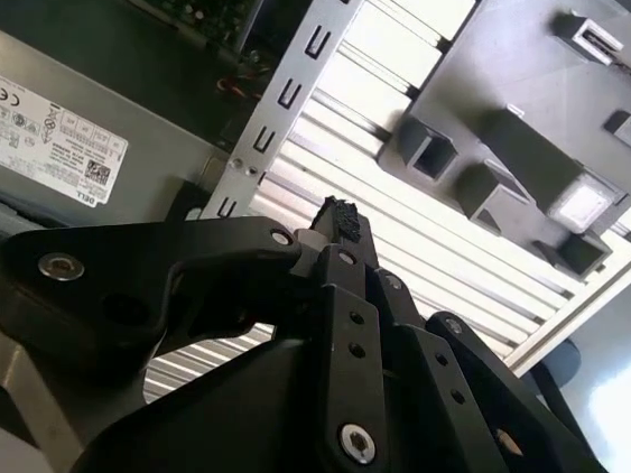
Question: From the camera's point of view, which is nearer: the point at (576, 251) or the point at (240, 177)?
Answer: The closer one is the point at (240, 177).

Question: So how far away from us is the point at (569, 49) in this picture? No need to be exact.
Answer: Roughly 0.32 meters.

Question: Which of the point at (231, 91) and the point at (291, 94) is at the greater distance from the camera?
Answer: Farther: the point at (231, 91)

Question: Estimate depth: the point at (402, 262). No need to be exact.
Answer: Approximately 0.42 meters.

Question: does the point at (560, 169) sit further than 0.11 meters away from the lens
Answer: yes

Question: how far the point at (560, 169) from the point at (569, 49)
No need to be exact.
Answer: Around 0.13 meters, point to point.

